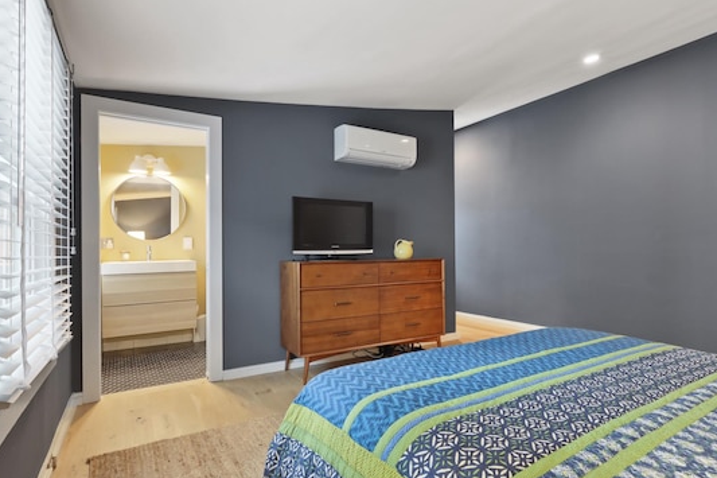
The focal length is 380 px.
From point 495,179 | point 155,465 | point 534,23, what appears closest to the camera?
point 155,465

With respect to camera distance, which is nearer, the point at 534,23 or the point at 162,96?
the point at 534,23

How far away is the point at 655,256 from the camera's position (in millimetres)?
3271

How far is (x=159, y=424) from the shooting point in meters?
2.36

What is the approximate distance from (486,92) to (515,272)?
211 cm

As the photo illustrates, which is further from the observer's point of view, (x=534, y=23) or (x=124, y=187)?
(x=124, y=187)

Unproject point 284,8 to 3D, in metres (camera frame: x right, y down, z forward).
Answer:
(-0.39, -1.23, 2.12)

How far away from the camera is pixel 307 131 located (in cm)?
354

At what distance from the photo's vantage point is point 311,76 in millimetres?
2945

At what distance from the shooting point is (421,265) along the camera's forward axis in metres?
3.50

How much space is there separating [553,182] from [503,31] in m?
2.17

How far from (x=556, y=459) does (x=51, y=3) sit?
2.78 m

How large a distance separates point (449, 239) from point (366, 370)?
10.1 feet

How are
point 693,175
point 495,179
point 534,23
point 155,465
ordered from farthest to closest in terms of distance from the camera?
point 495,179
point 693,175
point 534,23
point 155,465

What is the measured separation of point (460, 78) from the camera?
327 cm

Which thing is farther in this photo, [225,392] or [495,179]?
[495,179]

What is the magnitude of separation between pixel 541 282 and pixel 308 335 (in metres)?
2.79

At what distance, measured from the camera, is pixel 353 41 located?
8.19 ft

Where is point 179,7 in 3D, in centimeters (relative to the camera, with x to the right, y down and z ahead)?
(-92, -119, 206)

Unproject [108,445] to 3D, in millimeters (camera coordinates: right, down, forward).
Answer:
(-1371, 1135, 2123)

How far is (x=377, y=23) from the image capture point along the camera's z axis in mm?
2312

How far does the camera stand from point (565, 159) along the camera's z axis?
4.07 metres

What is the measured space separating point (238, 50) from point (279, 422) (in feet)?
7.66
